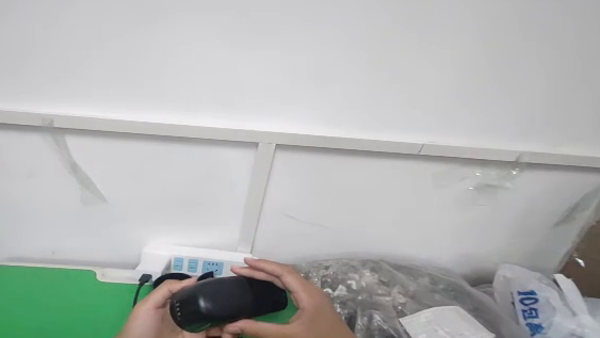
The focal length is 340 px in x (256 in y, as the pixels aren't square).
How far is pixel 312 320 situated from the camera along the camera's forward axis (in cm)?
34.0

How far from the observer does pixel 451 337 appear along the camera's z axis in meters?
0.458

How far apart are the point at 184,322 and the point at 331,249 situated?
343 mm

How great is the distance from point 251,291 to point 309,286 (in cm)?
6.3

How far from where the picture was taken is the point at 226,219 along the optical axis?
53.6cm

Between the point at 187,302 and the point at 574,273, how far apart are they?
764 mm

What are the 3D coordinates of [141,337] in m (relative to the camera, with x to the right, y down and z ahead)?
(-0.162, 0.229, 0.322)

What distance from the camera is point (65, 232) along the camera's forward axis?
509mm

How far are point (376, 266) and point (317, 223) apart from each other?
0.130 metres

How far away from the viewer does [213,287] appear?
334 millimetres

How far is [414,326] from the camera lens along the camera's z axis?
474 millimetres

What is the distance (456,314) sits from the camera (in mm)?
483

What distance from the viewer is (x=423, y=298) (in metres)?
0.522

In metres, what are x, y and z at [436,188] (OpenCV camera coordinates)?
(0.216, 0.042, 0.589)

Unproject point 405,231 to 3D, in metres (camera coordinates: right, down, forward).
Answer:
(0.179, 0.146, 0.628)

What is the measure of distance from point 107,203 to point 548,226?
0.776m

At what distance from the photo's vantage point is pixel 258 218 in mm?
550
